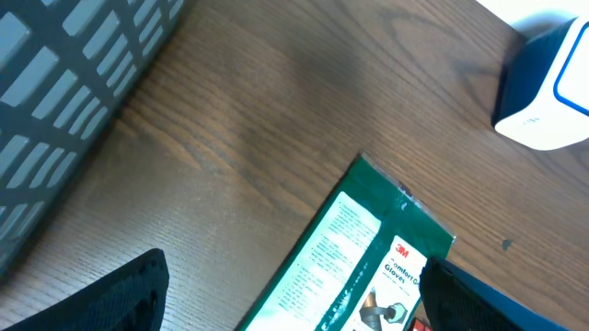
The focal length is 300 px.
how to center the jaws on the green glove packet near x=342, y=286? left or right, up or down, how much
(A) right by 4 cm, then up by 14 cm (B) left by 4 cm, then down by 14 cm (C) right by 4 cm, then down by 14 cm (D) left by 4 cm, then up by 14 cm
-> C
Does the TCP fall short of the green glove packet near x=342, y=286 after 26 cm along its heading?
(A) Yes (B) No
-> B
